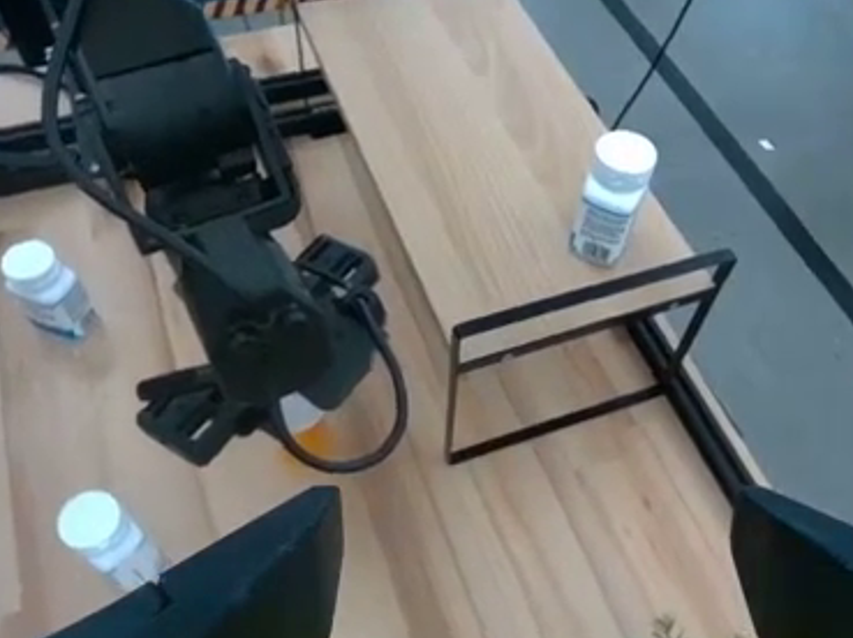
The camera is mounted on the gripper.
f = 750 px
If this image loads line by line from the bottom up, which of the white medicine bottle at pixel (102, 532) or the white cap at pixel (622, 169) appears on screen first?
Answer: The white medicine bottle.
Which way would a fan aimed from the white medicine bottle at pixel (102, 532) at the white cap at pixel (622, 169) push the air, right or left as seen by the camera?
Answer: Right.
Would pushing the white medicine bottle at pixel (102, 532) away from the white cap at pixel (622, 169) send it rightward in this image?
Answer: No.
